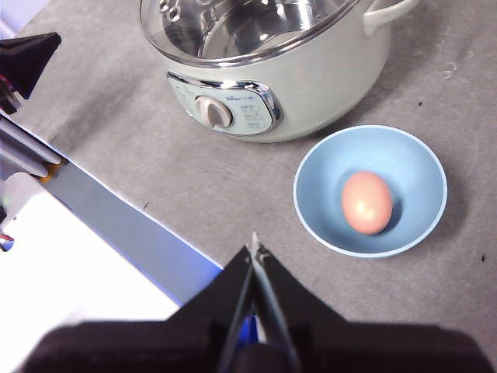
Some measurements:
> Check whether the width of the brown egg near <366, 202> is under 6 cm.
yes
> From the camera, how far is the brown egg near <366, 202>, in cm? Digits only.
30.2
